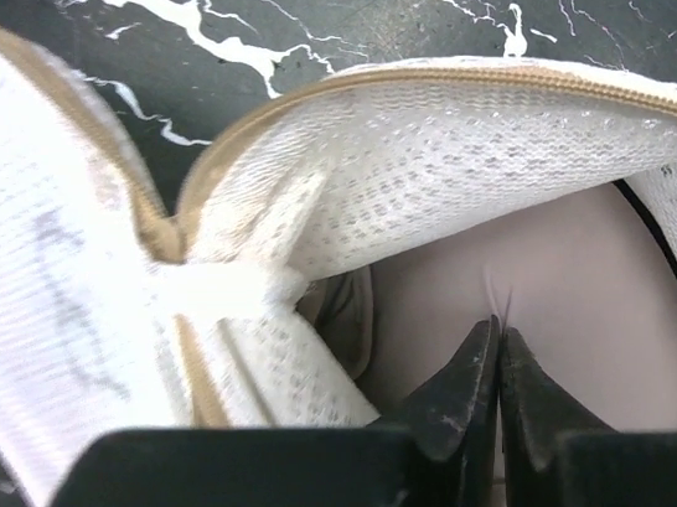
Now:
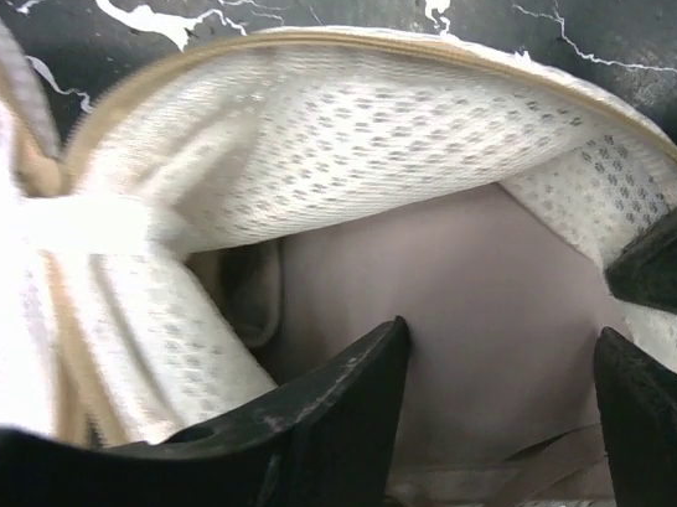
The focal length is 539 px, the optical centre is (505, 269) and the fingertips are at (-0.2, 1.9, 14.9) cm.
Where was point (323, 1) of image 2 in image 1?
[407, 40]
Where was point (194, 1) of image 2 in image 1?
[283, 35]
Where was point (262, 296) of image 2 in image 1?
[355, 318]
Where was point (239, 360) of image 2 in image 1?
[353, 401]
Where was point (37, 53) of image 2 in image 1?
[122, 79]
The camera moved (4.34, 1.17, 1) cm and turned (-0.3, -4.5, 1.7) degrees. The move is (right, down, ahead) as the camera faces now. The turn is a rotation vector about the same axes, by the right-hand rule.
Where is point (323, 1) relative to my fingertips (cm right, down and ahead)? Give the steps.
Match in image 1: (407, 40)
Lens distortion: small
Corrected for the turn = (407, 40) rotated by (0.3, 4.5, -1.7) degrees = (443, 42)
Disparity in x = 443 - 323 = 120 px
Pixels from centre = 443 - 505 = -62 px
Depth = (focal length * move right - pixels from centre * move ahead) / disparity = (539 * 4.34 - (-62) * 1) / 120 = (2339.26 - (-62)) / 120 = 2401.26 / 120 = 20.0 cm
Right of the camera ≈ -6.8 cm
Down from the camera ≈ -10.1 cm
Offset = (right, down, depth) - fingertips = (-6.8, -10.1, 20.0) - (-0.2, 1.9, 14.9) = (-6.6, -12.0, 5.1) cm
Between the fingers? no
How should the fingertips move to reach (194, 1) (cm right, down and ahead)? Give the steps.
Match in image 1: (283, 35)
Lens distortion: small
Corrected for the turn = (283, 35) rotated by (0.3, 4.5, -1.7) degrees = (324, 44)
Disparity in x = 324 - 194 = 130 px
Pixels from centre = 324 - 505 = -181 px
Depth = (focal length * move right - pixels from centre * move ahead) / disparity = (539 * 4.34 - (-181) * 1) / 130 = (2339.26 - (-181)) / 130 = 2520.26 / 130 = 19.4 cm
Right of the camera ≈ -11.4 cm
Down from the camera ≈ -9.8 cm
Offset = (right, down, depth) - fingertips = (-11.4, -9.8, 19.4) - (-0.2, 1.9, 14.9) = (-11.2, -11.7, 4.5) cm
Between the fingers? no
